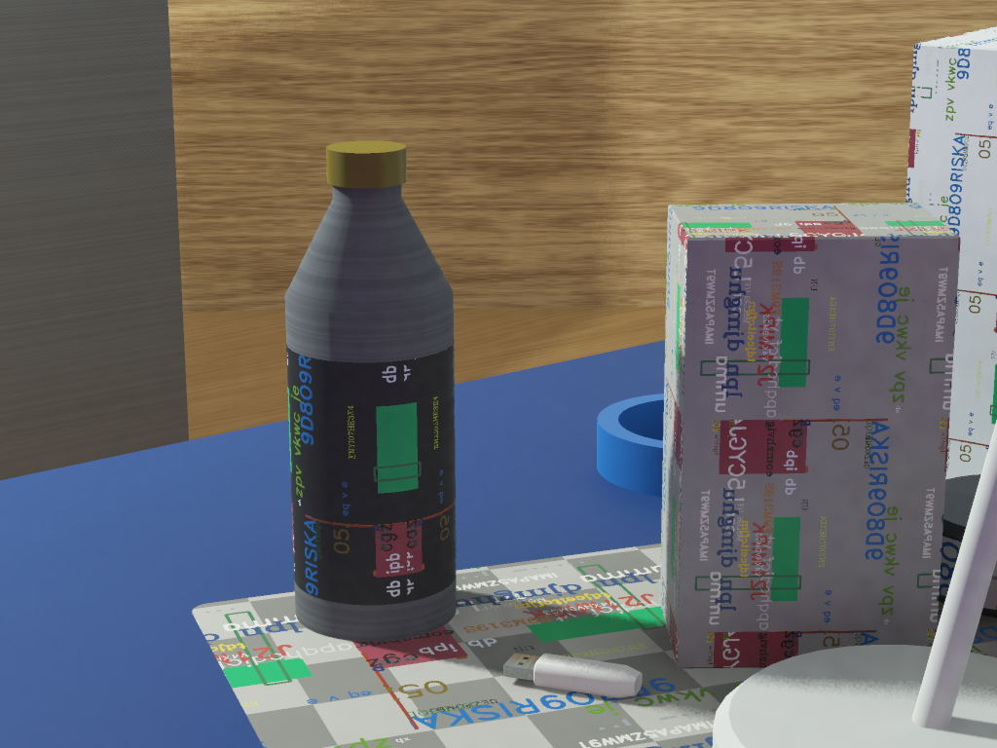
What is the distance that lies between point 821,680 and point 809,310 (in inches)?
5.08

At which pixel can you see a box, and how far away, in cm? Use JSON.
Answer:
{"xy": [804, 428], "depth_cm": 70.7}

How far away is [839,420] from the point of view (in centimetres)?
70.6

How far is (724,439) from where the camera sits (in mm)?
707

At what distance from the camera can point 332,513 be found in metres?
0.746

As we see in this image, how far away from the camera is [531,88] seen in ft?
13.482

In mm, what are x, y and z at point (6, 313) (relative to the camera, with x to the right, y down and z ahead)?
(-496, -61, 1985)

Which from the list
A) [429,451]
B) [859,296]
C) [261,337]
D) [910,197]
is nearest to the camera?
[859,296]

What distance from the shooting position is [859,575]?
2.371 ft

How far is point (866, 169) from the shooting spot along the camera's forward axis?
13.713 ft

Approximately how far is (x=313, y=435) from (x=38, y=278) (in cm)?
132.3

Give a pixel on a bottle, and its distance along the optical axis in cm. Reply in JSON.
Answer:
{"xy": [371, 412], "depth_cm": 73.2}

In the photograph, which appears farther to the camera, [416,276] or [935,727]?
[416,276]

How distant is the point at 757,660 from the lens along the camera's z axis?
73.1cm

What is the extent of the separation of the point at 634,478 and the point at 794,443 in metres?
0.222

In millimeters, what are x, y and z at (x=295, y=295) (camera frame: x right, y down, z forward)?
(-76, -29, 738)

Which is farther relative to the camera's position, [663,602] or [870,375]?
[663,602]

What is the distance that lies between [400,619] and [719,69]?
136.60 inches

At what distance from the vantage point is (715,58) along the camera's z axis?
4.106 m
